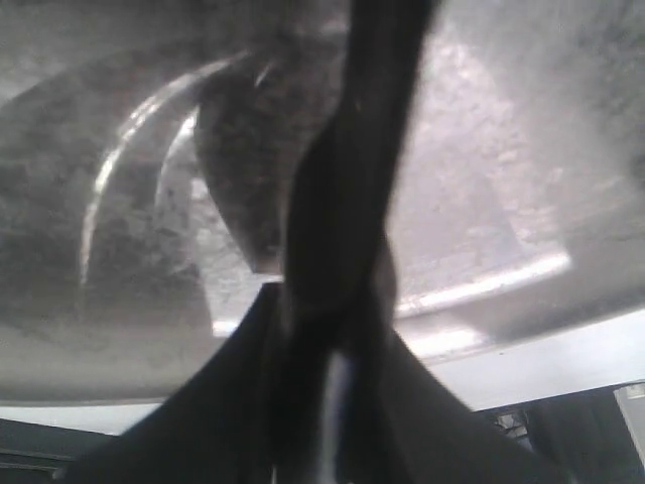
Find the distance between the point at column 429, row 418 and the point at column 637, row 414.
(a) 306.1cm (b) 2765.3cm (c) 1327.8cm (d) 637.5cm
a
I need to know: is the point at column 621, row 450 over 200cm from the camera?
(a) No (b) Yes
b
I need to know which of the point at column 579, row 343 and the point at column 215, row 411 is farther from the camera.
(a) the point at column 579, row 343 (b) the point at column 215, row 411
a
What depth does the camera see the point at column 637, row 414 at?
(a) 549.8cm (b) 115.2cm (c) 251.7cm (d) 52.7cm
c
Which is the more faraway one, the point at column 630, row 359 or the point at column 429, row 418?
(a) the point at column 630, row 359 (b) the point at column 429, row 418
a
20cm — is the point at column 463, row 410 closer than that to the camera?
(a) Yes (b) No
a
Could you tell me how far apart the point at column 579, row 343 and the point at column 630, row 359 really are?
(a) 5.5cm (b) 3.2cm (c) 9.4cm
c
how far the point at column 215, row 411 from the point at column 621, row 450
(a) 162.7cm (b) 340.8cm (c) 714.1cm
b
